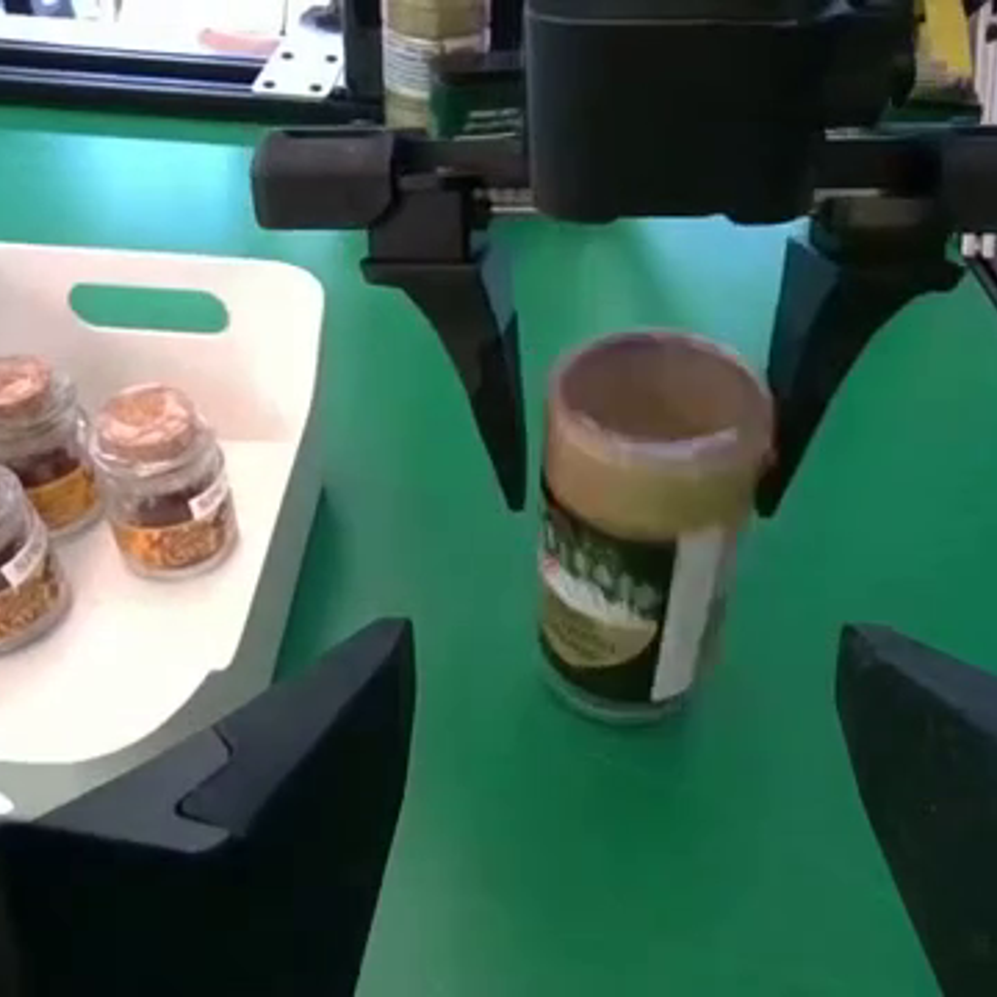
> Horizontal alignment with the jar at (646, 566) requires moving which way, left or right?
right
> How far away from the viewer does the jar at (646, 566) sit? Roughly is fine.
0.23 m
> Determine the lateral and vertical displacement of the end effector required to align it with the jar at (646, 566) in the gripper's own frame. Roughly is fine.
right by 0.02 m, down by 0.04 m
